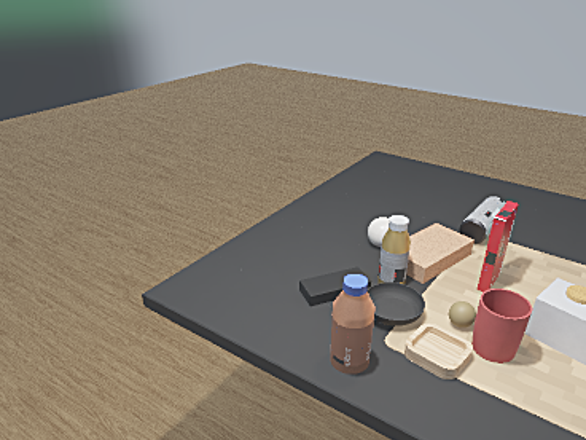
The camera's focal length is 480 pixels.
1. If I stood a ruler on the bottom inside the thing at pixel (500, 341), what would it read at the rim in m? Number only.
0.08
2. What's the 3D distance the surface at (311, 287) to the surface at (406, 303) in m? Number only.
0.15
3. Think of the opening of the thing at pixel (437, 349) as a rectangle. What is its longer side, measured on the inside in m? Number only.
0.06
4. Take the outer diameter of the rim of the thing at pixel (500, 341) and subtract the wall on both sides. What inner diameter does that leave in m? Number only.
0.06
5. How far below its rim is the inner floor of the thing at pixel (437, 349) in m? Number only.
0.01
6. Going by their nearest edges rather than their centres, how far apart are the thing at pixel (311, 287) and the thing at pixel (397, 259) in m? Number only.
0.02
